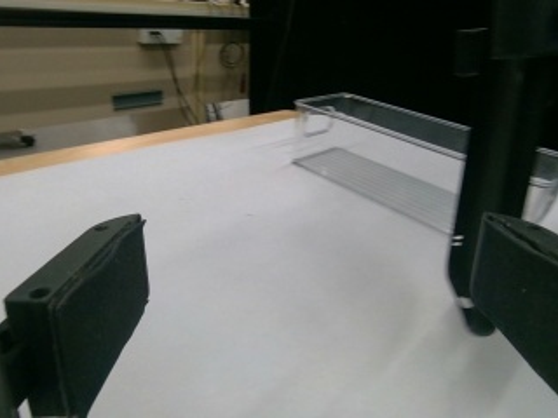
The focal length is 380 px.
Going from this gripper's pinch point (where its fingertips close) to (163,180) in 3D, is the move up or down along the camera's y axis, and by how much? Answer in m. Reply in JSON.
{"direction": "up", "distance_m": 0.037}

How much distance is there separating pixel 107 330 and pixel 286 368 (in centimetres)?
14.7

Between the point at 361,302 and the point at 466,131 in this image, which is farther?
the point at 466,131

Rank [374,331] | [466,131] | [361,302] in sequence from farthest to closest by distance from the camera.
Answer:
1. [466,131]
2. [361,302]
3. [374,331]

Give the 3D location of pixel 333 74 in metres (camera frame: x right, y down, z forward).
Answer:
(0.186, -0.462, 1.295)

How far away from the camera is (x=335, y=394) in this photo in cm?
19.2

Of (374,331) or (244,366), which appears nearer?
(244,366)

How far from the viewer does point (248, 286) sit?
25.6cm

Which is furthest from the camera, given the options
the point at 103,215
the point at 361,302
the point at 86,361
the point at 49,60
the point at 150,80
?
the point at 150,80

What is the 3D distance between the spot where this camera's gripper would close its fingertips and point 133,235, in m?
0.049

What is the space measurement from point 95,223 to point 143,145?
0.224 meters

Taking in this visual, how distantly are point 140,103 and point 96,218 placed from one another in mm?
1346

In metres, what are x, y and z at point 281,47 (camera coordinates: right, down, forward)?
(0.009, -0.615, 1.439)

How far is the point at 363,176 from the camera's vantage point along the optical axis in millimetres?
389

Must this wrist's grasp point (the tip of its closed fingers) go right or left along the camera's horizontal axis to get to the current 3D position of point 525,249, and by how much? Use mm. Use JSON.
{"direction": "right", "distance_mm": 46}

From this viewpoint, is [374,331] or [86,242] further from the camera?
[374,331]

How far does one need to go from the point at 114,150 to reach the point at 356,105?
0.309m

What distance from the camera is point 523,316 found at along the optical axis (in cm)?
8.3

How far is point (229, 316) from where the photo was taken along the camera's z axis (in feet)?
0.759

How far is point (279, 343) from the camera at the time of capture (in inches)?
8.54

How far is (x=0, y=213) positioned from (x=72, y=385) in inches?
12.24

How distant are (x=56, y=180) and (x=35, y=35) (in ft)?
3.667

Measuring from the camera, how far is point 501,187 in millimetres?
160

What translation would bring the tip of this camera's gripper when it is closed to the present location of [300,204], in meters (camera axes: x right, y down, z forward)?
(0.014, -0.012, 0.253)

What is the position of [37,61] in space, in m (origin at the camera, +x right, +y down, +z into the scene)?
(-0.792, -0.483, 1.212)

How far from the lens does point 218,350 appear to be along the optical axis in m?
0.208

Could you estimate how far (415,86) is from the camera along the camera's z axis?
1071 millimetres
